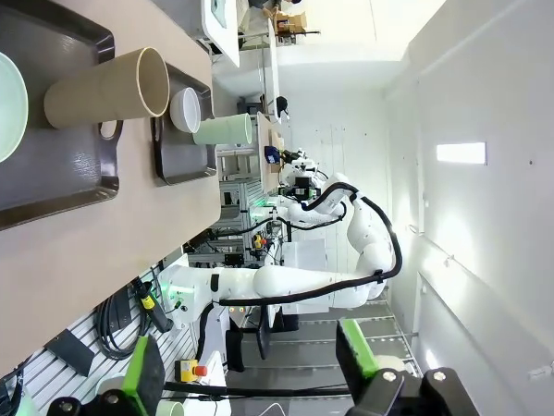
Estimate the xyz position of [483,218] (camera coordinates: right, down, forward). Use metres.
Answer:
(1.706, 0.078, 2.420)

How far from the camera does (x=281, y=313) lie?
2.664 meters

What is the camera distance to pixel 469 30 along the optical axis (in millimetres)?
2200

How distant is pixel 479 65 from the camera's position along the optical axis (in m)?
2.168

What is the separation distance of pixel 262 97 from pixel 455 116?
308.9cm

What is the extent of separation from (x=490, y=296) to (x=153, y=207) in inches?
102.97

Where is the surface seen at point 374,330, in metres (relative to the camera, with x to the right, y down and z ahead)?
(1.410, 1.768, 4.507)

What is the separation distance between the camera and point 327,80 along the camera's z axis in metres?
4.643

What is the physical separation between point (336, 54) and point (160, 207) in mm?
3836

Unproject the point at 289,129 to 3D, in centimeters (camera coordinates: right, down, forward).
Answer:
(19.7, -128.2, 540.6)

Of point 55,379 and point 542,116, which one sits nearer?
point 55,379

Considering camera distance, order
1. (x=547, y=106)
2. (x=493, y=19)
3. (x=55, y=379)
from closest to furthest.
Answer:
(x=55, y=379)
(x=547, y=106)
(x=493, y=19)

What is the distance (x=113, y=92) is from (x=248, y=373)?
13.353ft

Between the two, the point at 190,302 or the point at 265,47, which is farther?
the point at 265,47

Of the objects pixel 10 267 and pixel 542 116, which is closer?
pixel 10 267

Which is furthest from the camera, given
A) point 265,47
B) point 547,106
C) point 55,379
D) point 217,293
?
point 265,47

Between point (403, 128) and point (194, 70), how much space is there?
13.571 feet

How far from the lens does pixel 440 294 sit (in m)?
3.340

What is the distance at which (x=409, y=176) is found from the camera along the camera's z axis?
4.479 meters

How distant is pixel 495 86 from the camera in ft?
6.568

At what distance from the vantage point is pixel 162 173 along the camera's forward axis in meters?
0.698

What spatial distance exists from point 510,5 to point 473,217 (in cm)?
179.8

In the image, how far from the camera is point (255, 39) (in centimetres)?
385.0
